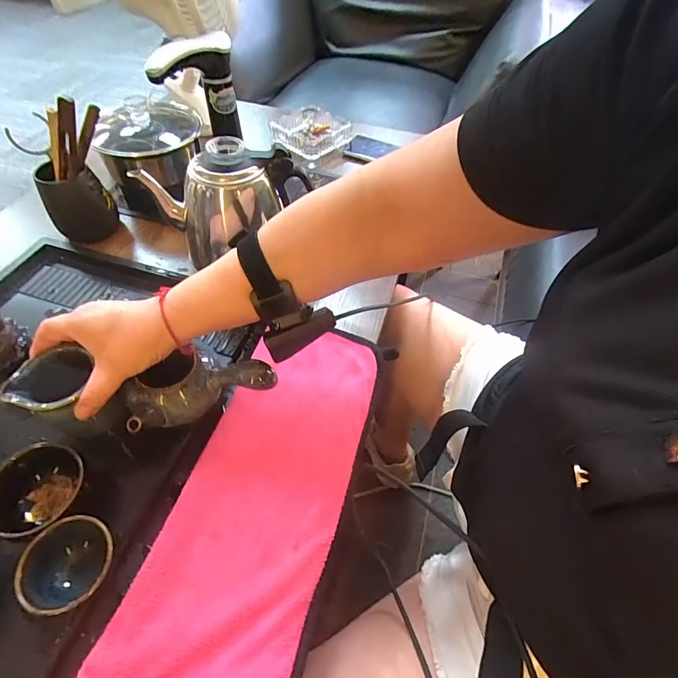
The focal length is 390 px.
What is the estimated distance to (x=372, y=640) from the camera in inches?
14.12

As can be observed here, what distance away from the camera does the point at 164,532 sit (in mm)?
320

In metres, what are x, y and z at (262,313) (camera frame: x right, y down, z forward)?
(-0.065, -0.021, 0.328)

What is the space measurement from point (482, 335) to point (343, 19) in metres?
1.278

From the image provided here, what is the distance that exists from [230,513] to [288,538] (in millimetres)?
55

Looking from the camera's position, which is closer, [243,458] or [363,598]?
[243,458]

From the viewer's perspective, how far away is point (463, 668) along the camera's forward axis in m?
0.322

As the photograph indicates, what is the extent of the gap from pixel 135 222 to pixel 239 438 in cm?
38.9

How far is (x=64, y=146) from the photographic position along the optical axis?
45.3 cm

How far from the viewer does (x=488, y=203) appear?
0.793 ft

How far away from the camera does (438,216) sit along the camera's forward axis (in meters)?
0.259

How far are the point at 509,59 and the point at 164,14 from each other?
0.728 meters

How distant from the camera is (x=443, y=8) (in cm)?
133.1

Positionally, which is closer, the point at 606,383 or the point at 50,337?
the point at 606,383

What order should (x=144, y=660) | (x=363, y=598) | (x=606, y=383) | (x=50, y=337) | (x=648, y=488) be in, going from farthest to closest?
(x=363, y=598) > (x=50, y=337) > (x=144, y=660) > (x=606, y=383) > (x=648, y=488)

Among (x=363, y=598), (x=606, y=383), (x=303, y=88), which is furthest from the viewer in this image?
(x=303, y=88)

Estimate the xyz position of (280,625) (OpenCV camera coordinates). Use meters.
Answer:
(-0.044, 0.215, 0.289)

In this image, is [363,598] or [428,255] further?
[363,598]

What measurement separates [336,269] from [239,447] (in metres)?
0.187

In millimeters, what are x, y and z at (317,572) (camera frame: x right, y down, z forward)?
(-18, 190, 313)

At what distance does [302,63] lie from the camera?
1357mm

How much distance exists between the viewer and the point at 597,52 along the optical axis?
0.169 metres

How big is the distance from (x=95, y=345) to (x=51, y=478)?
0.135 metres
